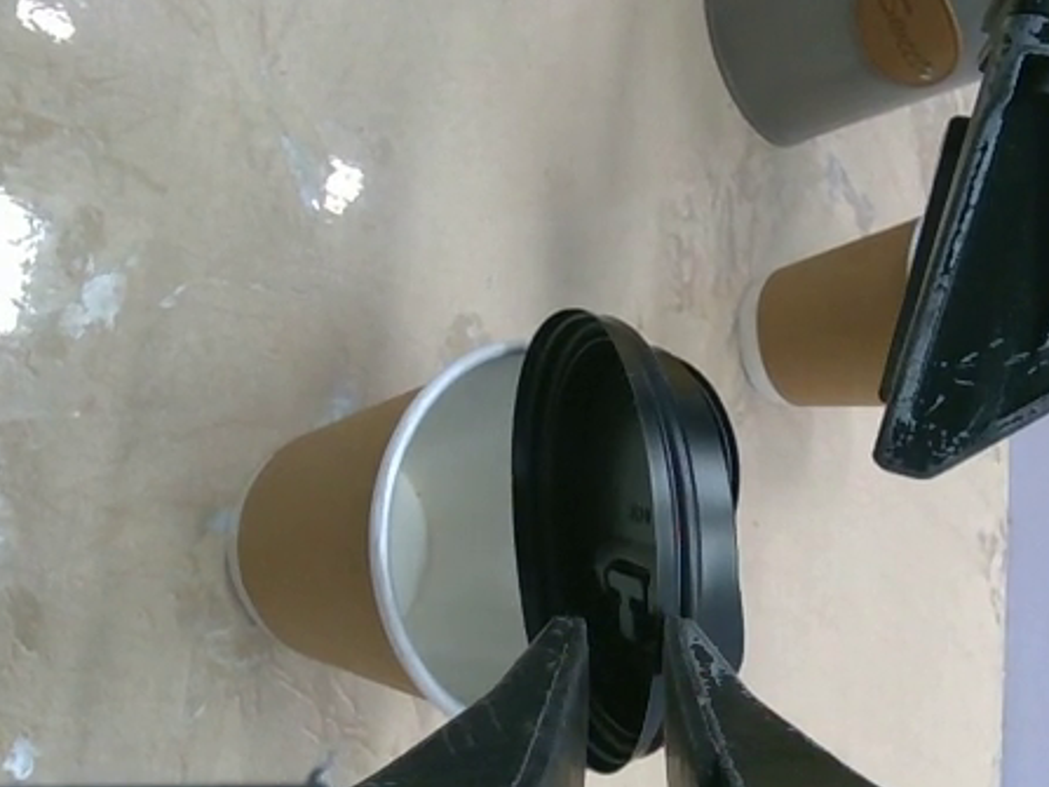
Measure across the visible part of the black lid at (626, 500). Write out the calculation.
Real size: about 7.7 cm
Opposite edges: (621, 323), (634, 758)
Apparent size = sqrt((634 - 621)^2 + (758 - 323)^2) = 435 px
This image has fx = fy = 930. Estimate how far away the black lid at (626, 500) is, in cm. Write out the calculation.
Distance from the camera = focal length * real size / apparent size = 930 * 7.7 / 435 = 16.5 cm
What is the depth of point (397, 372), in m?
0.286
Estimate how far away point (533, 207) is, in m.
0.331
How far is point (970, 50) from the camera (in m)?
0.374
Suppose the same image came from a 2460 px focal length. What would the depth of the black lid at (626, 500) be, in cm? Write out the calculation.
Distance from the camera = focal length * real size / apparent size = 2460 * 7.7 / 435 = 43.5 cm
